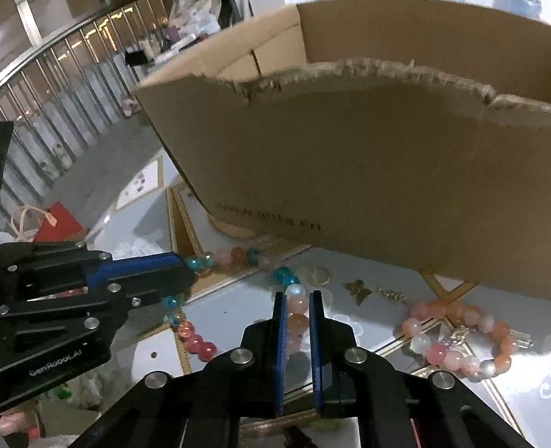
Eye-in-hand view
The distance between the lens and the point at (200, 266) is 17.3 cm.
Checking the point at (268, 255) against the point at (432, 122), the one with less depth is the point at (432, 122).
The camera depth at the point at (397, 155) is 8.5 cm.
Relative to the camera, the point at (89, 132) sits at a depth of 204.2 cm.
From the lens, the point at (491, 268) is about 10.2 cm away.
The camera is separated from the point at (189, 80) by 10.1 cm.
